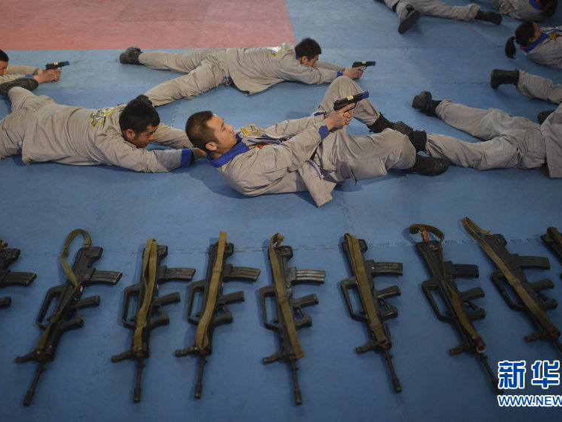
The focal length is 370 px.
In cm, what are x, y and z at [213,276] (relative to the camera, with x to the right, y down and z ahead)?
(-58, 56, 316)

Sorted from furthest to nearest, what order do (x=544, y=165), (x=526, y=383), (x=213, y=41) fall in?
(x=213, y=41)
(x=544, y=165)
(x=526, y=383)

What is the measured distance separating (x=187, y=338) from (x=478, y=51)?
306 inches

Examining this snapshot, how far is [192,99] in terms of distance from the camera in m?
6.00

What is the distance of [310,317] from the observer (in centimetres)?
291

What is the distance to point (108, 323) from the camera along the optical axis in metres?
3.01

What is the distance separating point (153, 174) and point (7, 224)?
1567mm

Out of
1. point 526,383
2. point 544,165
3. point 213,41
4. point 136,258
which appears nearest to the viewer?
point 526,383

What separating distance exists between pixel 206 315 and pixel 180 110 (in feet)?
12.6

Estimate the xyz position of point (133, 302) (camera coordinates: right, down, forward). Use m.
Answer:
(-1.24, 0.78, 3.15)

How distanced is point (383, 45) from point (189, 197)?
580 centimetres

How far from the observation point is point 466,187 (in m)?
4.26

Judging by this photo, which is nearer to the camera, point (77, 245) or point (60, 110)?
point (77, 245)

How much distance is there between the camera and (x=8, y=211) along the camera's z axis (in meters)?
4.02

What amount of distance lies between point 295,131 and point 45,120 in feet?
10.0

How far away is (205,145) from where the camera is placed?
11.9ft

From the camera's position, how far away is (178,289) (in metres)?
3.24

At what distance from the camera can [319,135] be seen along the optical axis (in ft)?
13.0

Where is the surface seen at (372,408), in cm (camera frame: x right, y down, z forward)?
(62, 134, 252)

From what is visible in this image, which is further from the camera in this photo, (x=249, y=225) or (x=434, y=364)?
(x=249, y=225)

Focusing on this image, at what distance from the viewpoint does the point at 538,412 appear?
8.19 ft

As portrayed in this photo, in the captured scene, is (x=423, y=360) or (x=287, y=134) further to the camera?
(x=287, y=134)

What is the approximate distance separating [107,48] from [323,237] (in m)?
6.69
